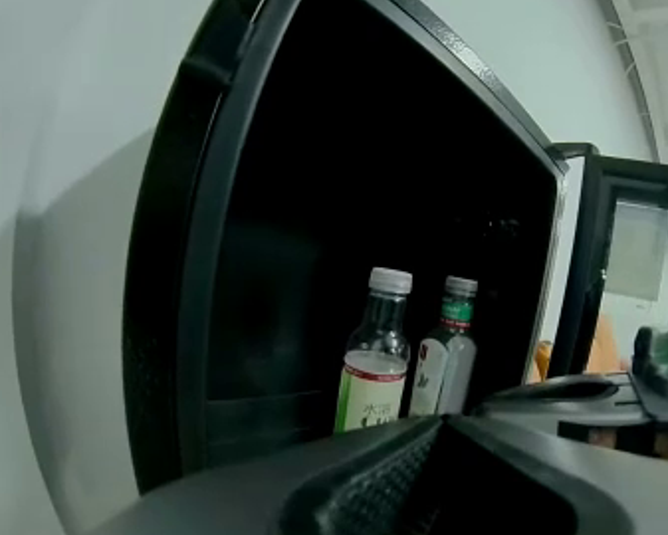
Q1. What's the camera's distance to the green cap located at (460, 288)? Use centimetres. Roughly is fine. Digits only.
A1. 32

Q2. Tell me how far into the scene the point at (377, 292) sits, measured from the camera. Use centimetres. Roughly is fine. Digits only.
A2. 28

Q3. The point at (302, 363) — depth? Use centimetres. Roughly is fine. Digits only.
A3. 45

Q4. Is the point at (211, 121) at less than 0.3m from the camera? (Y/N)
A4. Y

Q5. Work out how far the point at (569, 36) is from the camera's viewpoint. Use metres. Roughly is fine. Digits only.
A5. 0.85

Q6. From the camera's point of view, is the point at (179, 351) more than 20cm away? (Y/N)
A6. N

